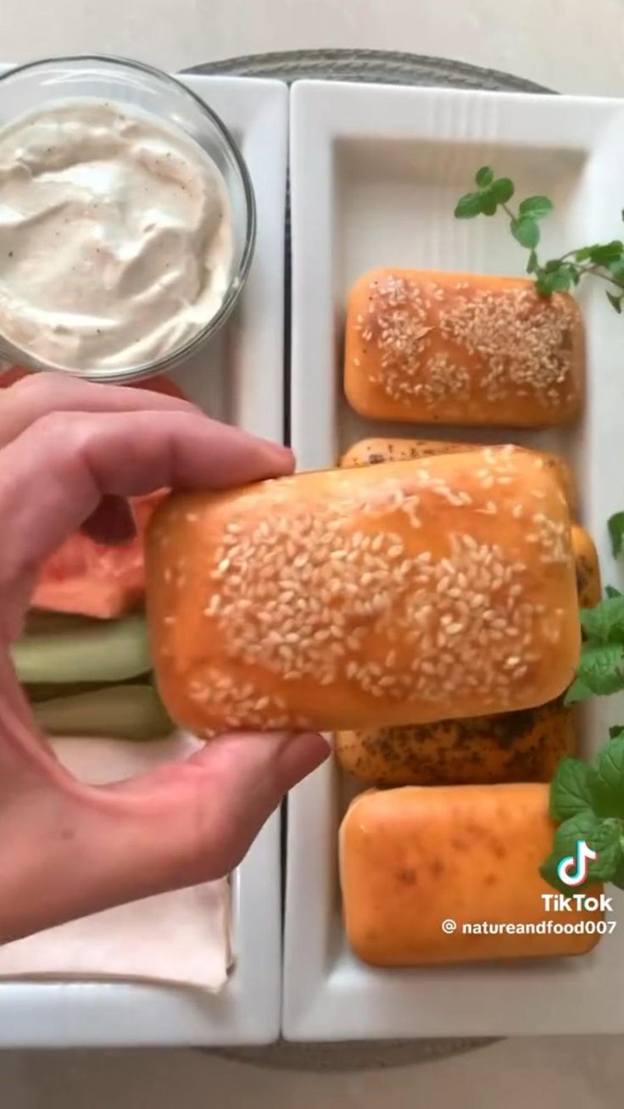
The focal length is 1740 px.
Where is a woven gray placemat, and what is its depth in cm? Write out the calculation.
Location: (371, 73)
Edge pixels: (348, 1067), (364, 50)
Apparent span = sqrt((364 - 348)^2 + (1067 - 50)^2) = 1017 px
Physical span ≈ 32.5 cm
Distance from the camera = focal length * physical span / apparent span = 1740 * 32.5 / 1017 = 55.6 cm
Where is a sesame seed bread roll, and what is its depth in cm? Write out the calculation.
Location: (364, 594)
Edge pixels: (151, 621), (573, 571)
Apparent span = sqrt((573 - 151)^2 + (621 - 571)^2) = 425 px
Physical span ≈ 9.9 cm
Distance from the camera = focal length * physical span / apparent span = 1740 * 9.9 / 425 = 40.5 cm
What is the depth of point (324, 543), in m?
0.40
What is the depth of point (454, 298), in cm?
50.9
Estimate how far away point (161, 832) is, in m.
0.39
